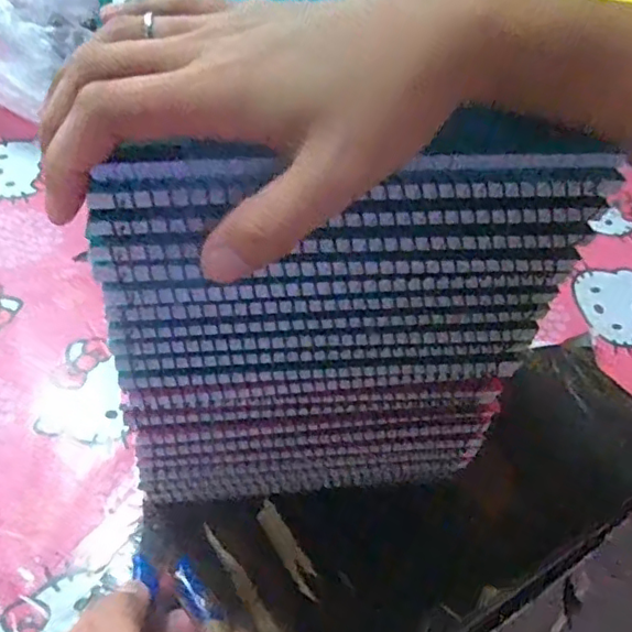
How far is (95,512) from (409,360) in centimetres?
21.1

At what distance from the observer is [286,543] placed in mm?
381

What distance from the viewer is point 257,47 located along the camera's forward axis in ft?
0.689

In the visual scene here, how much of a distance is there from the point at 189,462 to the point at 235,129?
204 mm

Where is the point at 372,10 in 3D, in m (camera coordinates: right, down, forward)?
(0.019, -0.100, 0.214)

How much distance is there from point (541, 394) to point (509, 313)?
0.704ft

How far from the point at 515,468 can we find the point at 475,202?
300 mm

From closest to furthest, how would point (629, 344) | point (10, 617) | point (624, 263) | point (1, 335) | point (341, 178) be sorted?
point (341, 178)
point (10, 617)
point (1, 335)
point (629, 344)
point (624, 263)

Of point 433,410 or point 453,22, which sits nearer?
point 453,22

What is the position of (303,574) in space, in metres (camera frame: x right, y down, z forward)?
(-0.007, 0.150, 0.371)

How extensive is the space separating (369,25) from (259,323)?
0.124 metres

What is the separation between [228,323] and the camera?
0.897ft

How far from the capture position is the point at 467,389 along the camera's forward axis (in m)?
0.338

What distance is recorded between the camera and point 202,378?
299mm

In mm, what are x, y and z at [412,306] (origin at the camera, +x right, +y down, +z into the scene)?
(42, -4, 282)

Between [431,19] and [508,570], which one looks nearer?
[431,19]

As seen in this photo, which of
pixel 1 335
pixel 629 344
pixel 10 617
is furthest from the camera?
pixel 629 344

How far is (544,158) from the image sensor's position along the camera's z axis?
245 millimetres

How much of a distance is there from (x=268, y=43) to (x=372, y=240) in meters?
0.079

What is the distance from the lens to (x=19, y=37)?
530 mm

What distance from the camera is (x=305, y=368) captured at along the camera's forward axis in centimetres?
30.5

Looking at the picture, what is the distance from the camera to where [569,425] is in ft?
1.572

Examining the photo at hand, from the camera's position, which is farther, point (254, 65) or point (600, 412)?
point (600, 412)
